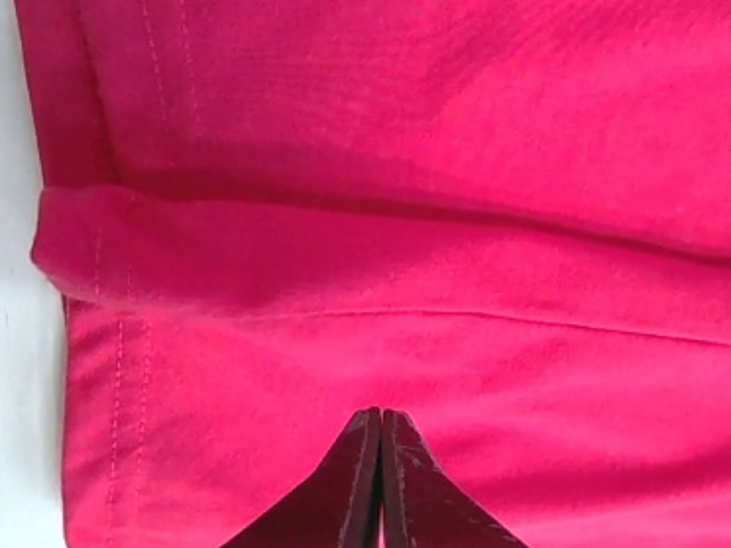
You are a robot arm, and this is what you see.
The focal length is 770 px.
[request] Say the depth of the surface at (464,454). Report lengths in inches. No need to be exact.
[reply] 9 inches
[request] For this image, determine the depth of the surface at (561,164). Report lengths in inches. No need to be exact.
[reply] 7 inches
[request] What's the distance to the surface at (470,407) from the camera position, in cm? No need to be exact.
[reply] 21 centimeters
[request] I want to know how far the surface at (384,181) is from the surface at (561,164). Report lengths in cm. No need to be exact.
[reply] 4 centimeters
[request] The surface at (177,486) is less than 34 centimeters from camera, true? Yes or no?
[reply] yes
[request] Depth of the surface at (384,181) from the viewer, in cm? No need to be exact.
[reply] 18 centimeters
